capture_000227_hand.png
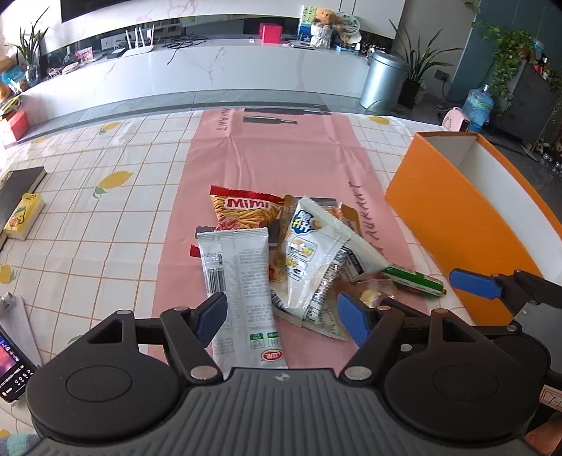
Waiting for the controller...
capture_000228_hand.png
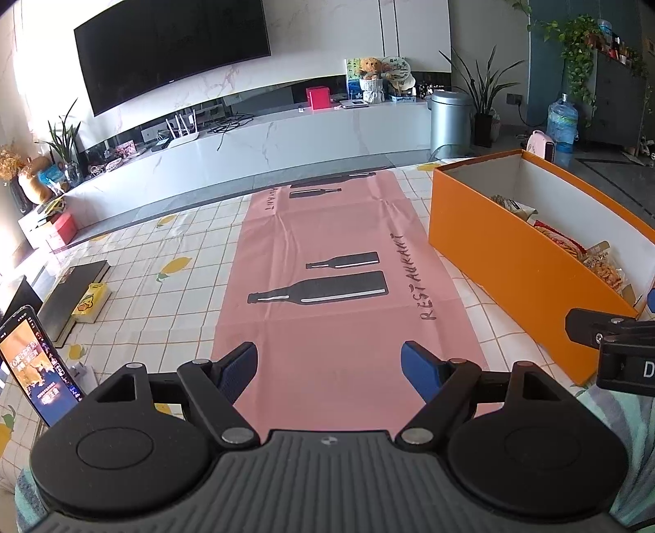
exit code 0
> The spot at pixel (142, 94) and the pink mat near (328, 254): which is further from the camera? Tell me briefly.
Looks like the spot at pixel (142, 94).
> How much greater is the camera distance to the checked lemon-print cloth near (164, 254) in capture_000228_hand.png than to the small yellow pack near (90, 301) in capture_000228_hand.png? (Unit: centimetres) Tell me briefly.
Depth difference is 10.2 cm.
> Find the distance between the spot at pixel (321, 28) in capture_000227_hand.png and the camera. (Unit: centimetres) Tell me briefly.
The camera is 126.6 cm from the spot at pixel (321, 28) in capture_000227_hand.png.
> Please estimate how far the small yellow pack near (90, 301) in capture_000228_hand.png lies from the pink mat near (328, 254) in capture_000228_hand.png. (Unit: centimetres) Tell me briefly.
My estimate is 38.8 cm.
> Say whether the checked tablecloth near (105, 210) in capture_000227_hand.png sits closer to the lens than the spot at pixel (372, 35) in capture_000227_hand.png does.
yes
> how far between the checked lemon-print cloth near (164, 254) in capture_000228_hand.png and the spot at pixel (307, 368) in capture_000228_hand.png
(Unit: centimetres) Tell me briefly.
approx 34.8 cm
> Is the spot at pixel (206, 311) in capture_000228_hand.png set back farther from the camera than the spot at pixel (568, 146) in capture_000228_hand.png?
no
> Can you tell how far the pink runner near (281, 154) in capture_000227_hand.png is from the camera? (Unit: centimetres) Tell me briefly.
38.2 cm from the camera.
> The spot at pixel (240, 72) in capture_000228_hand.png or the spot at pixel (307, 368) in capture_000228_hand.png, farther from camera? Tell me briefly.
It's the spot at pixel (240, 72) in capture_000228_hand.png.
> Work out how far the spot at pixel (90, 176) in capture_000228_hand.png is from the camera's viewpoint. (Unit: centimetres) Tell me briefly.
153.1 cm, roughly.
